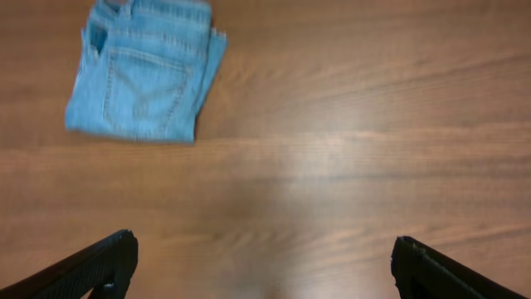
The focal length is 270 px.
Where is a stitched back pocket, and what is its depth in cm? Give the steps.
Location: (148, 79)
Endpoints: (131, 136), (152, 55)
Size in the image = √((152 - 131)² + (136 - 55)²) = 84 px
Real size ≈ 13.7 cm
Distance = focal length × real size / size in the image = 270 × 13.7 / 84 = 44.0 cm
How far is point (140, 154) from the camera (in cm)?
48.5
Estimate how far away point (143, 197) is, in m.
0.475
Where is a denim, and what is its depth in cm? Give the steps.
Location: (153, 50)
Endpoints: (81, 55), (212, 80)
Size in the image = √((212 - 81)² + (80 - 55)²) = 133 px
Real size ≈ 23.6 cm
Distance = focal length × real size / size in the image = 270 × 23.6 / 133 = 47.9 cm
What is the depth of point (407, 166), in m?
0.448
